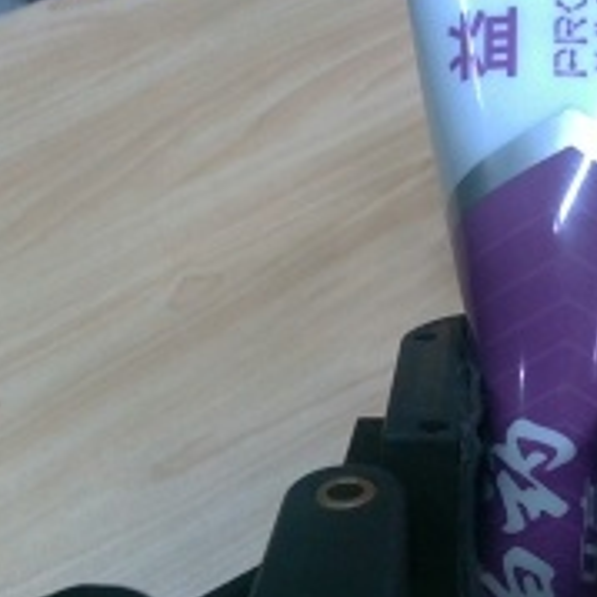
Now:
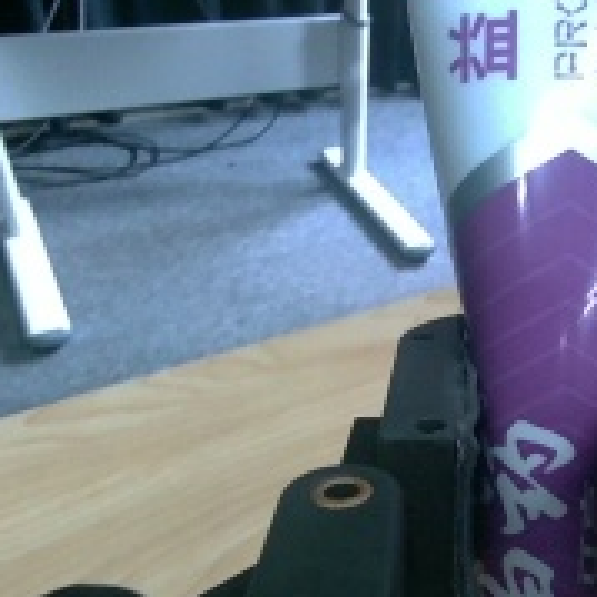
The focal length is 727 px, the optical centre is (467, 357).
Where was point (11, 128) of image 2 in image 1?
out of view
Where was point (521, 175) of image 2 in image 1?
moved
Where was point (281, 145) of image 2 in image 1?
out of view
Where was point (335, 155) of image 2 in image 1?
out of view
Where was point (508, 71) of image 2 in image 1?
moved
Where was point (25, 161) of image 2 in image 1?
out of view
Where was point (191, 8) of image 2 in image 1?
out of view
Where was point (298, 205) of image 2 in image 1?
out of view
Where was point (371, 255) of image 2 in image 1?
out of view
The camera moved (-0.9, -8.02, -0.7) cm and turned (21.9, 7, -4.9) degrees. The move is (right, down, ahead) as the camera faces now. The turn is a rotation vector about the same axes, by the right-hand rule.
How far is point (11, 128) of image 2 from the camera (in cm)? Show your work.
Match in image 1: out of view, so can't triangulate
Depth: about 168.2 cm
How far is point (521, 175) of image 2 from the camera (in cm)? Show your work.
Match in image 1: it moved, so can't triangulate
Depth: about 7.7 cm
